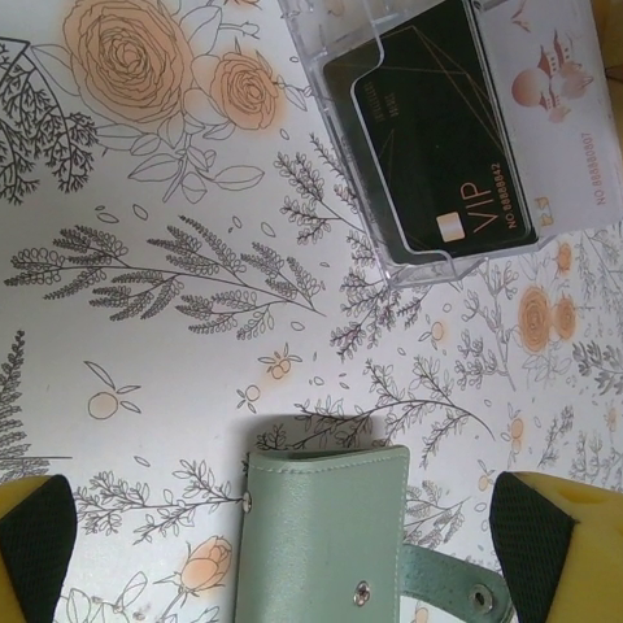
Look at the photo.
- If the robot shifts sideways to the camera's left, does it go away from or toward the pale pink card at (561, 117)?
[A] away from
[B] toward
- [A] away from
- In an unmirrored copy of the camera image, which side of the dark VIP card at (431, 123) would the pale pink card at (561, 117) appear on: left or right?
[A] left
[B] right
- [B] right
